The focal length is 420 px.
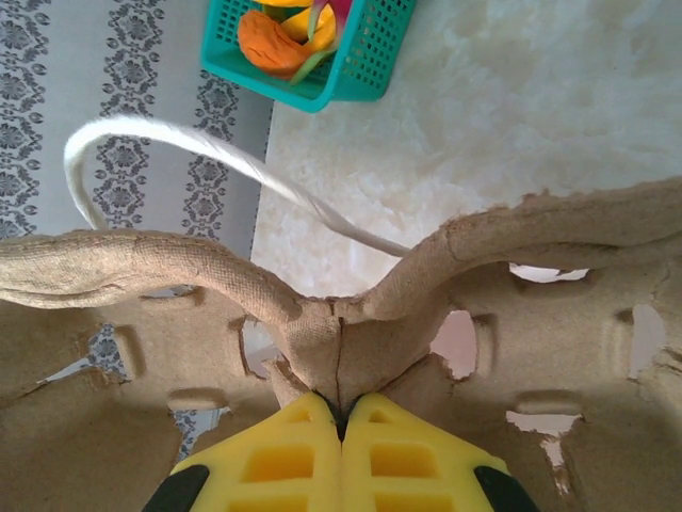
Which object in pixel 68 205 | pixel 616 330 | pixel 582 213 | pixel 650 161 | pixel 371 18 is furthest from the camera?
pixel 68 205

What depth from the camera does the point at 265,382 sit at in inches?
4.40

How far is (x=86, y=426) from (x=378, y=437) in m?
0.091

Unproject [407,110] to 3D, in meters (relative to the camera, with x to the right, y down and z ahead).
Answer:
(0.076, -0.172, 0.480)

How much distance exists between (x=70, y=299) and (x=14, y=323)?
0.85 inches

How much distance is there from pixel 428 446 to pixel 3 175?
25.61 inches

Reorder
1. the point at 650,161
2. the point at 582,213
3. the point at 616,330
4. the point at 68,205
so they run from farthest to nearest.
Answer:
the point at 68,205
the point at 650,161
the point at 616,330
the point at 582,213

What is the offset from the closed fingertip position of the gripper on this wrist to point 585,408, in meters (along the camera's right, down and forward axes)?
(0.059, 0.001, 0.008)

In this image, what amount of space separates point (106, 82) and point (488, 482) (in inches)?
26.86

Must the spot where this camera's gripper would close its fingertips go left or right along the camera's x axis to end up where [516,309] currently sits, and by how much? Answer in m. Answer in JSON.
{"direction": "right", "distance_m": 0.039}

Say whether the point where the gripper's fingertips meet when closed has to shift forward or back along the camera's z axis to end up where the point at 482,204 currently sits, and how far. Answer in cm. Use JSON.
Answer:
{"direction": "forward", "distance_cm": 31.5}

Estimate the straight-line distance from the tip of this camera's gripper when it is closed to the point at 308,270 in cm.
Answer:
51.6

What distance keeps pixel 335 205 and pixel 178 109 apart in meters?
0.303

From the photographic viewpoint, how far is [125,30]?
1.893 ft

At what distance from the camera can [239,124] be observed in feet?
2.353

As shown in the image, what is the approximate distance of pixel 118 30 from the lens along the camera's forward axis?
57.2 centimetres

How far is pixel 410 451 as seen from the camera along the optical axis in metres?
0.071

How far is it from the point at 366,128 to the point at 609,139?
27.8 centimetres

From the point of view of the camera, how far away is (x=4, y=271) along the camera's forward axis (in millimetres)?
82

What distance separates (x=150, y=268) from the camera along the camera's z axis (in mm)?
81

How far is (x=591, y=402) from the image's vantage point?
0.331ft

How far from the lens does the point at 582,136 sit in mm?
343

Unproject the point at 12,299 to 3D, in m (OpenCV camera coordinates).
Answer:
(-0.070, 0.008, 0.089)

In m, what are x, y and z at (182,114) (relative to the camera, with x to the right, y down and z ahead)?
(-0.248, -0.228, 0.653)

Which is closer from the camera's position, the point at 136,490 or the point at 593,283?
the point at 593,283

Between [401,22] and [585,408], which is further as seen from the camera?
[401,22]
